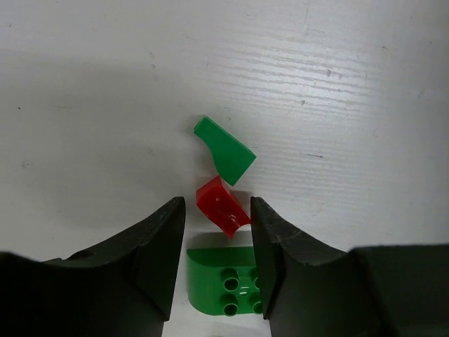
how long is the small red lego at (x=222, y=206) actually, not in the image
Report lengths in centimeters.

Roughly 2.8 centimetres

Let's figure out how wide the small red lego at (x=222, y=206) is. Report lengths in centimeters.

Roughly 1.7 centimetres

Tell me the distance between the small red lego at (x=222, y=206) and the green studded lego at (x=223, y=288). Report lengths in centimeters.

Roughly 4.3 centimetres

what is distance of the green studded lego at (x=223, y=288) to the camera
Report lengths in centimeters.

Roughly 14.3 centimetres

